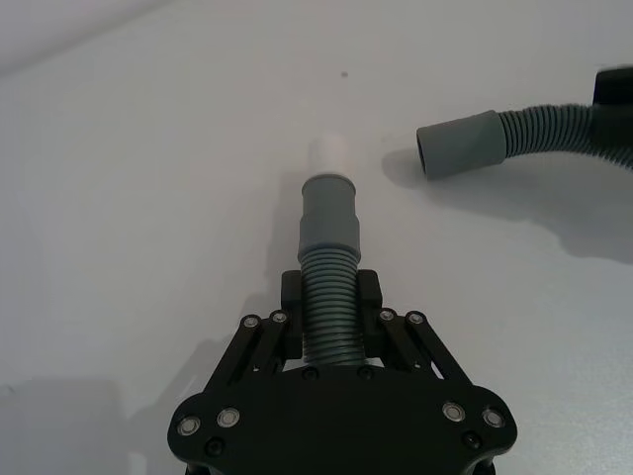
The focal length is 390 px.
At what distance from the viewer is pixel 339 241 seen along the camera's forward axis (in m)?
0.146

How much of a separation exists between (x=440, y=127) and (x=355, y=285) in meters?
0.080

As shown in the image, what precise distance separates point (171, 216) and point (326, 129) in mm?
80

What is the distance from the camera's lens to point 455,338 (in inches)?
5.56

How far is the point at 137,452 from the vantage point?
11.2 cm

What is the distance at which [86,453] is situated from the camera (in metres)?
0.111

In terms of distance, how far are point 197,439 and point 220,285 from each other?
63 mm

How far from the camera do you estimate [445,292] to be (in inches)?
5.88

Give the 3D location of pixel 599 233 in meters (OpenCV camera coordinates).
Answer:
(0.128, -0.003, 0.173)

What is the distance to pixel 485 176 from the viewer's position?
0.180 metres

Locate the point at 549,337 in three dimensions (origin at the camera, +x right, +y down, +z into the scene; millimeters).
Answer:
(88, 37, 146)

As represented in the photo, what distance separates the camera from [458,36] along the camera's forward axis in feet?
0.757

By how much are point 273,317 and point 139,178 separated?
0.080 metres

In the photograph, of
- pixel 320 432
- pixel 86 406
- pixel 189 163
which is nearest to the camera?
pixel 320 432

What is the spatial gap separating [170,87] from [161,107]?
1.4 centimetres

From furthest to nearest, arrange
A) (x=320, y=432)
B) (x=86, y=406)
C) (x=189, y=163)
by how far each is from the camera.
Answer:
(x=189, y=163)
(x=86, y=406)
(x=320, y=432)

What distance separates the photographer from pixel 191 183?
0.158 metres

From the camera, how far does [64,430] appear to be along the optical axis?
0.113 m

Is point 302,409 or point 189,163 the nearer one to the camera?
point 302,409

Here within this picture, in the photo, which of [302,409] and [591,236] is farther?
[591,236]

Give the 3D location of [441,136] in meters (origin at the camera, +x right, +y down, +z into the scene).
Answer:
(0.054, -0.044, 0.166)

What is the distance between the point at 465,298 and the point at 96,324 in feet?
0.435
